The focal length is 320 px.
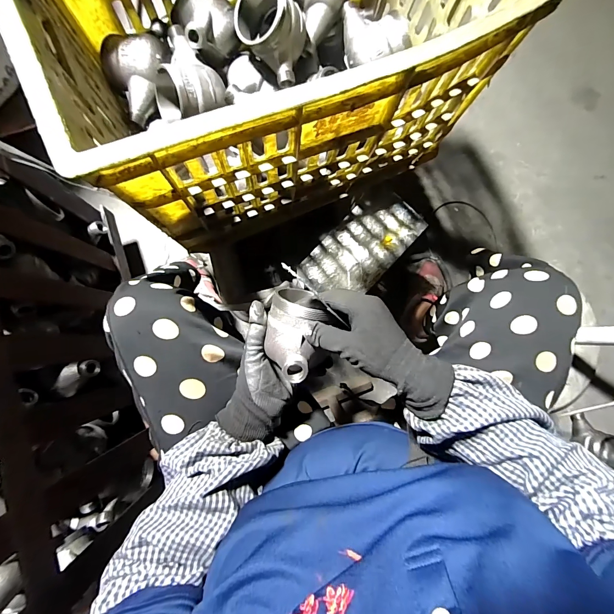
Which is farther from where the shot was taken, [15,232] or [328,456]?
[15,232]

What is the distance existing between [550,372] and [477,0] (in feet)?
1.538

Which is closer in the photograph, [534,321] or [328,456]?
[328,456]

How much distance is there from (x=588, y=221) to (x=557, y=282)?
31.49 inches

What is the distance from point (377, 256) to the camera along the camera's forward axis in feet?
1.863

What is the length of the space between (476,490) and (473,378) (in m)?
0.102

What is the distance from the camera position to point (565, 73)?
0.955 m

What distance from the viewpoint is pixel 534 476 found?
0.908ft

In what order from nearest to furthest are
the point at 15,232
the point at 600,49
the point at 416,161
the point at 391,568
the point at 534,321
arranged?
the point at 391,568, the point at 534,321, the point at 15,232, the point at 416,161, the point at 600,49

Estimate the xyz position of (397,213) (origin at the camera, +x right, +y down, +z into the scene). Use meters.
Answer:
(0.166, -0.172, 0.580)

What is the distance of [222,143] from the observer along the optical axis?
288mm

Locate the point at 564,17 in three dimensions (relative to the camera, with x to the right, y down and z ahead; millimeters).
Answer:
(766, -861, 938)

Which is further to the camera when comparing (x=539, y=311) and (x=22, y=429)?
(x=539, y=311)

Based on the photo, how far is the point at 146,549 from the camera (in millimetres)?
293

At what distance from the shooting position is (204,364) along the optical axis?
37.7cm

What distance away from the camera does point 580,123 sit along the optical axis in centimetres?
96.1

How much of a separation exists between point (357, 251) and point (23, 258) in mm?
495

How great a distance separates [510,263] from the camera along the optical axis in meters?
0.508

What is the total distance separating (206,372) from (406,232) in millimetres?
423

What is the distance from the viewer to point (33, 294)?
41.8 cm

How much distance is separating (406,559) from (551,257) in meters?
0.964

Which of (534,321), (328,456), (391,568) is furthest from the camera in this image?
(534,321)

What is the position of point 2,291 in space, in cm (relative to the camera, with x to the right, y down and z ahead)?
(-35.5, -1.8, 36.8)
